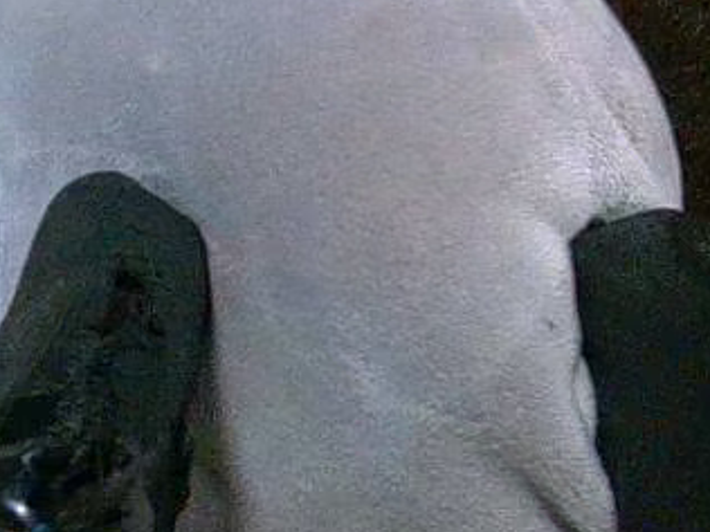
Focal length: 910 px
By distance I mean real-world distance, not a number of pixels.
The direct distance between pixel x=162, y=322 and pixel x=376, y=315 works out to 2 cm.
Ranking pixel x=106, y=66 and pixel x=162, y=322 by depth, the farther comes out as pixel x=106, y=66.
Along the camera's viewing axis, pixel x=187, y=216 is 9 cm out.
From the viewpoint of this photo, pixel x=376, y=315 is 8 cm away.
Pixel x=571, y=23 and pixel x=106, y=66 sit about 5 cm from each other.
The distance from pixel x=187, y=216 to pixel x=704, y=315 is 5 cm.
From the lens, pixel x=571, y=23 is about 9 cm away.
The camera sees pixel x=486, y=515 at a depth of 9 cm.
